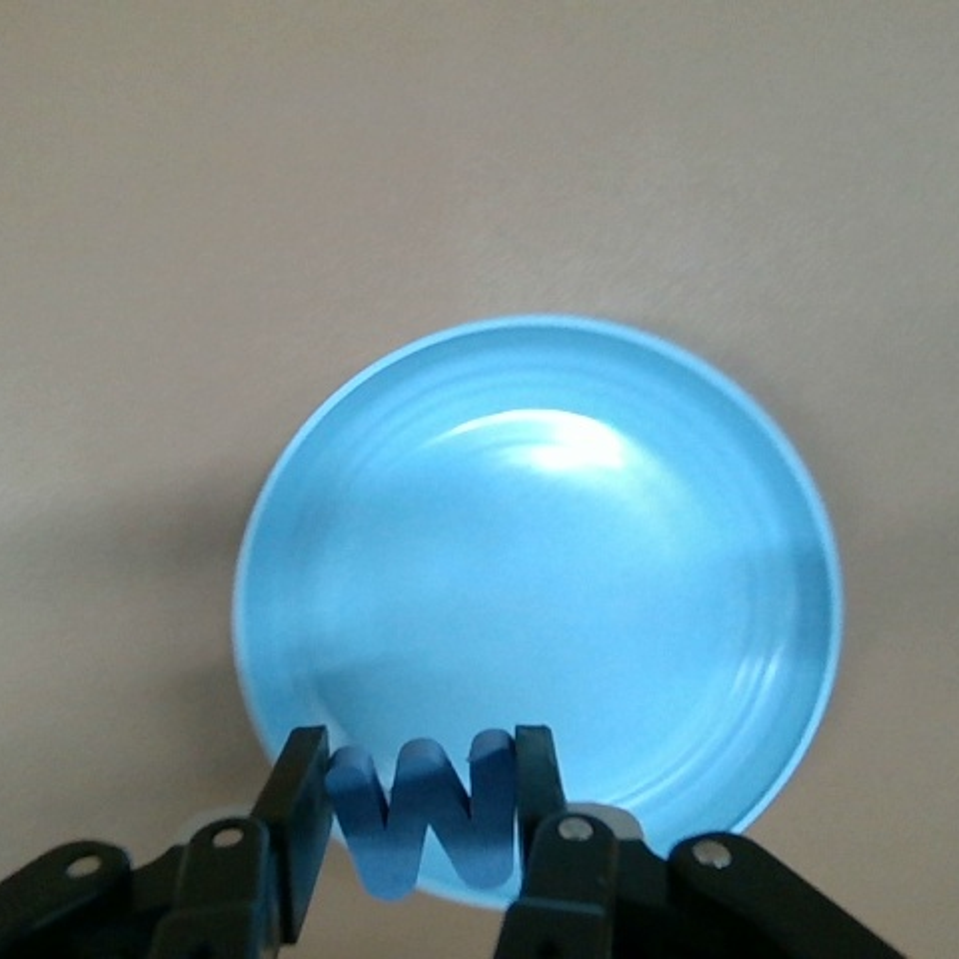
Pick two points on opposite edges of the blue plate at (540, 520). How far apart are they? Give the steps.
True span ≈ 19.2 cm
Edges: (262, 491), (839, 640)
Span in the image = √((839 - 262)² + (640 - 491)²) = 596 px
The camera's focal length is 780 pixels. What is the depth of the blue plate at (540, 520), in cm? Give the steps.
Depth = focal length × true span / span in the image = 780 × 19.2 / 596 = 25.1 cm
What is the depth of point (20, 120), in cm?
26.5
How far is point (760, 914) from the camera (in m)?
0.095
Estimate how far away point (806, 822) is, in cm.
28.0
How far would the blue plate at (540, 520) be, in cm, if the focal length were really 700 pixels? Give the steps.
Depth = focal length × true span / span in the image = 700 × 19.2 / 596 = 22.6 cm
